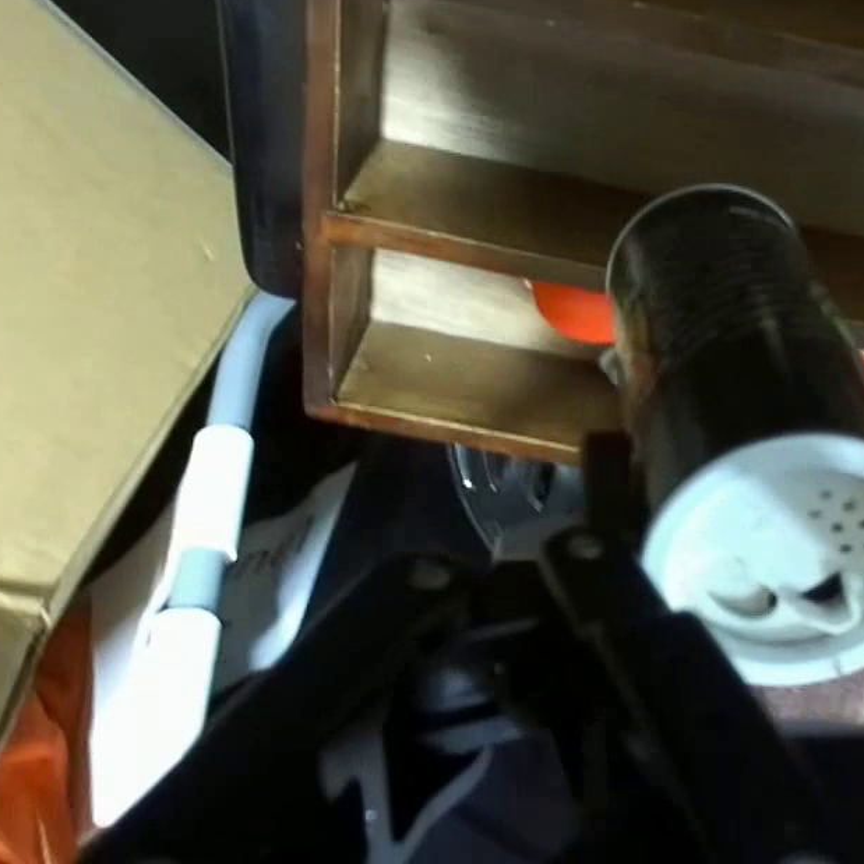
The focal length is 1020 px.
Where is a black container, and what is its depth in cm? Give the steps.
Location: (737, 359)
Endpoints: (618, 360), (835, 314)
Size in the image = sqrt((835 - 618)^2 + (360 - 314)^2) = 222 px
Physical size ≈ 3.7 cm
Depth = focal length * physical size / size in the image = 1020 * 3.7 / 222 = 17.0 cm
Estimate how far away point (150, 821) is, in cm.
8.3
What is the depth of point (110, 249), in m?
0.537
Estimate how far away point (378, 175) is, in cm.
30.7
